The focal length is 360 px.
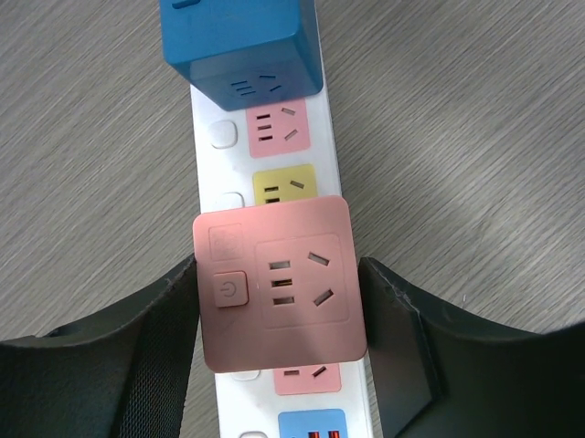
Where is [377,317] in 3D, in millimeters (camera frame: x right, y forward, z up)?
(28, 119, -32)

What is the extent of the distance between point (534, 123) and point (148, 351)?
0.228 m

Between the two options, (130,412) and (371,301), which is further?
(371,301)

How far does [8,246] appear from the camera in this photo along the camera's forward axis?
0.252m

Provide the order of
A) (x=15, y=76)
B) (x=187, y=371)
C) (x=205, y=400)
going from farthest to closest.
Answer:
(x=15, y=76) → (x=205, y=400) → (x=187, y=371)

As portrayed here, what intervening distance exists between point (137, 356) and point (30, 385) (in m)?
0.030

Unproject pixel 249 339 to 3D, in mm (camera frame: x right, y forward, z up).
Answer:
(-15, 125, -42)

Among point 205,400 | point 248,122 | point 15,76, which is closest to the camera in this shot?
point 248,122

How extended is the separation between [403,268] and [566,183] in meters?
0.101

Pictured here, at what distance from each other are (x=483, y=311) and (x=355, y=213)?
3.53 inches

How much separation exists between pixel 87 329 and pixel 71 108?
23.9cm

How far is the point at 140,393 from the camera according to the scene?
0.264ft

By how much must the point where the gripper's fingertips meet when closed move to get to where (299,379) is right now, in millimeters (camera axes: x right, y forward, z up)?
(6, 19, -57)

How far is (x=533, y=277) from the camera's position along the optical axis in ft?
0.642

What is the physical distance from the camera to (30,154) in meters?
0.257

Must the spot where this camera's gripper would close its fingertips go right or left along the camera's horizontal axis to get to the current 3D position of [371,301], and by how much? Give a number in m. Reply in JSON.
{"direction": "right", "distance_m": 0.031}

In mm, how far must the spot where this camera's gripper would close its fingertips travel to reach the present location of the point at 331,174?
60

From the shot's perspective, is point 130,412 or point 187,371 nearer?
point 130,412

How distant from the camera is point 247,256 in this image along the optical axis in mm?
128

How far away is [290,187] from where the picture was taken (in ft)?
0.617

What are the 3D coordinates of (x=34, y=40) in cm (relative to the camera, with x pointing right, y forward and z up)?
(-19.5, 26.7, 13.6)

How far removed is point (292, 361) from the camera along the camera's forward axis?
12.4 centimetres

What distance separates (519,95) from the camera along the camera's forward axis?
0.207m

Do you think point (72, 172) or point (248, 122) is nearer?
point (248, 122)

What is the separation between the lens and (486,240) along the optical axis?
0.202 metres

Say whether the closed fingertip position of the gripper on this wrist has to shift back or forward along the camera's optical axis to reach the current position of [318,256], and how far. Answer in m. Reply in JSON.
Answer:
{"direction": "back", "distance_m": 0.024}
